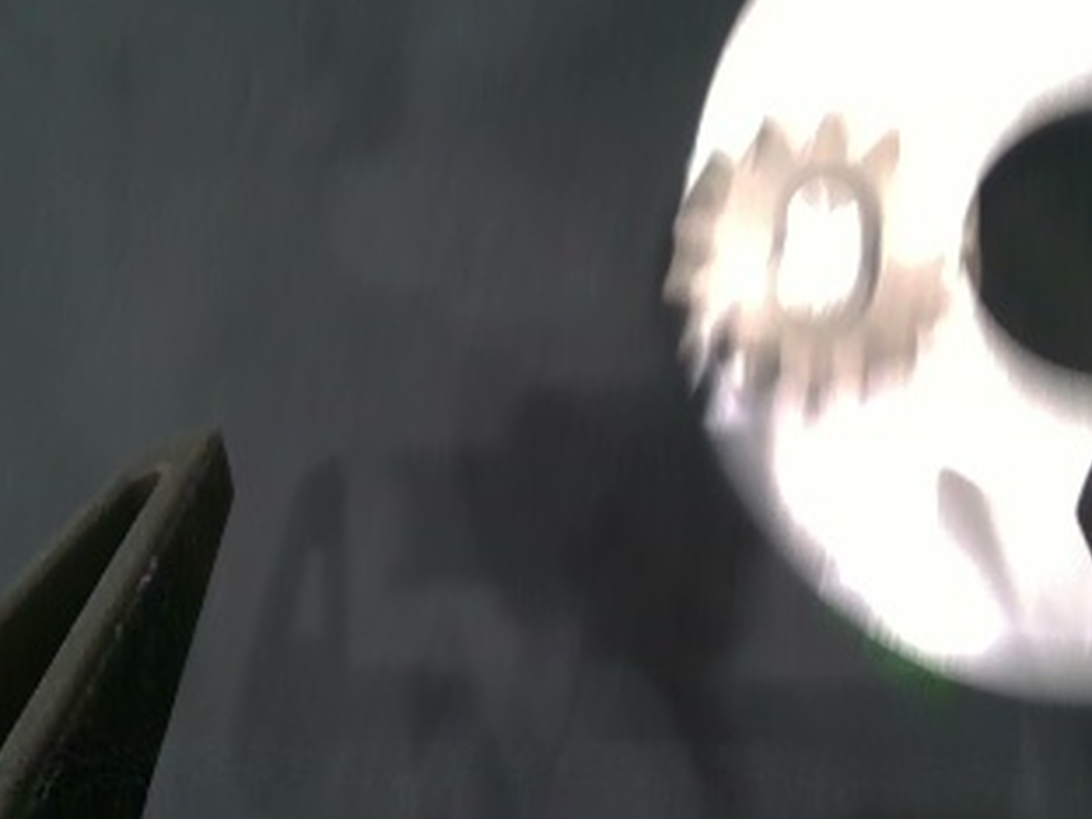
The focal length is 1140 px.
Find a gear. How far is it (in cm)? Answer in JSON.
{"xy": [817, 313], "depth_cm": 18.0}
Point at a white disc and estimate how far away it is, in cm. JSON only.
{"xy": [957, 19], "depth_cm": 17.5}
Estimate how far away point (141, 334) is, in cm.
18.4
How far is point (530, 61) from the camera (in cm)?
18.4
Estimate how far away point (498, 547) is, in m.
0.187
